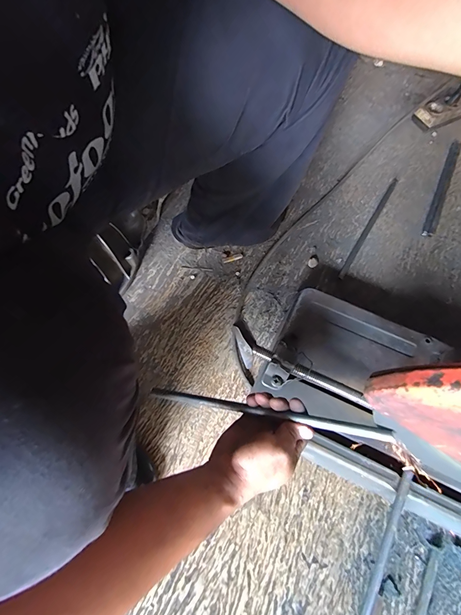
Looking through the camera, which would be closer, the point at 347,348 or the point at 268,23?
the point at 268,23

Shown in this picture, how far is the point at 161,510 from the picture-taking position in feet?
0.915

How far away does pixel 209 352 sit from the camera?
0.592m

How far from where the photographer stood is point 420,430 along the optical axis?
0.233 metres

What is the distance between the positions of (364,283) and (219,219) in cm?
32.7

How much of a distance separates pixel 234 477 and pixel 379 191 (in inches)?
27.24

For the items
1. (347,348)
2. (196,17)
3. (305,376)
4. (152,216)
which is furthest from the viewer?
(152,216)

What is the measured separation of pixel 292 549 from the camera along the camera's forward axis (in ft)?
1.550

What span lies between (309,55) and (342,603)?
25.94 inches

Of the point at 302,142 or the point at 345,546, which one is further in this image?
the point at 345,546

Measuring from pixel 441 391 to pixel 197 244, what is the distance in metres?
0.500

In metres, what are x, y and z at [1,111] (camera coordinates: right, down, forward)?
(-0.107, -0.092, 0.151)

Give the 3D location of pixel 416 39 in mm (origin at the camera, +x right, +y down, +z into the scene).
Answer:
(111, -159, 191)

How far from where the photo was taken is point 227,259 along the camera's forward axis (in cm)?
67.0

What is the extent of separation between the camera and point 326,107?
1.208 feet

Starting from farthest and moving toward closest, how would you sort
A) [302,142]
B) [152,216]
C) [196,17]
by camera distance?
[152,216], [302,142], [196,17]

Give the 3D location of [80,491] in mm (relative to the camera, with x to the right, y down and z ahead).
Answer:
(-68, 83, 145)

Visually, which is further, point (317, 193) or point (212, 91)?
point (317, 193)

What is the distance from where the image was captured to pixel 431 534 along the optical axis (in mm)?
481

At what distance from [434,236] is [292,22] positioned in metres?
0.572

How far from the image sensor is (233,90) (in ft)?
1.042

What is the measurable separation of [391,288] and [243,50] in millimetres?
505

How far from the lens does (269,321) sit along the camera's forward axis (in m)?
0.616
